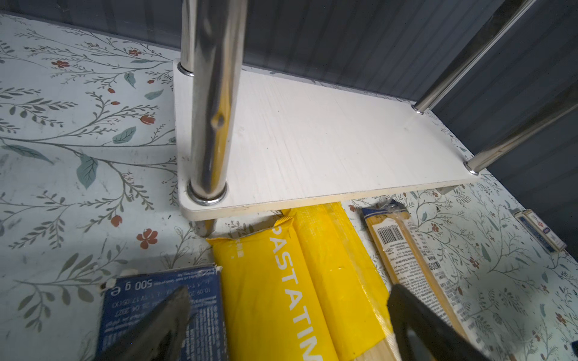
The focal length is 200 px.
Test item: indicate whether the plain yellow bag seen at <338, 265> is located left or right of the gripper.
right
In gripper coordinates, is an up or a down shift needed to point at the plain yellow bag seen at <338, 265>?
down
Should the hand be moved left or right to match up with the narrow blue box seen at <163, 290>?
left
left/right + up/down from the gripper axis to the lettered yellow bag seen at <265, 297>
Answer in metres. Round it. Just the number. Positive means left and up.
+0.02, -0.07
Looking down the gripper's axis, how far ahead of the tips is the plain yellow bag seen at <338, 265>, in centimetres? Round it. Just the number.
8
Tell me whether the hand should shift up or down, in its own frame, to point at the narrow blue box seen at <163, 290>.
down
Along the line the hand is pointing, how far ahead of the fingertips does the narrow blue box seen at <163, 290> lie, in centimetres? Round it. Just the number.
3
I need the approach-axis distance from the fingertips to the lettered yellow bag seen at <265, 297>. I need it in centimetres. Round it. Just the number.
5
